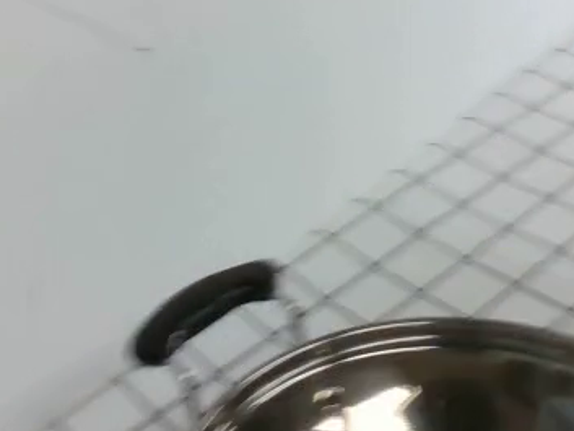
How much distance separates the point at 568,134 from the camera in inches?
33.08

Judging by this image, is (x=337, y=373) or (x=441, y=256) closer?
(x=337, y=373)

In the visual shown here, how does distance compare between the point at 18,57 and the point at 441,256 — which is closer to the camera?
the point at 18,57

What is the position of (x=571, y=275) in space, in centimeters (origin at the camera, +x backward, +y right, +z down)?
(-69.1, 19.4, 4.1)

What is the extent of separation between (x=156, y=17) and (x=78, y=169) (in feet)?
0.309

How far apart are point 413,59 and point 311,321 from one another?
0.210 m

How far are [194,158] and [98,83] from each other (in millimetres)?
98

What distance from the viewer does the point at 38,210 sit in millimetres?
527

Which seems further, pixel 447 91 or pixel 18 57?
pixel 447 91

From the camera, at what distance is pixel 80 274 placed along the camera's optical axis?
571 mm

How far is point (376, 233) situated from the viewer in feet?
2.452

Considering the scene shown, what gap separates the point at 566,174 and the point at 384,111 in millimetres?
167

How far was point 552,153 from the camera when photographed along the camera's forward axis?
81.9 centimetres

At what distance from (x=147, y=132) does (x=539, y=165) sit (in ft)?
1.226

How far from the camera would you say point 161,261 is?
2.027ft

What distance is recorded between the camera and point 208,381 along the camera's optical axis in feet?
2.076

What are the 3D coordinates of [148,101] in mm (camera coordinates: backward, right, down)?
(-554, -78, -65)

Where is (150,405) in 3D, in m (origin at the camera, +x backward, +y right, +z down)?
(-0.619, -0.087, 0.121)

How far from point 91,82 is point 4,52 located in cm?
5.8

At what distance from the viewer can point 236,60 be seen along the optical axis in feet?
1.949

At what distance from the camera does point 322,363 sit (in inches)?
17.59
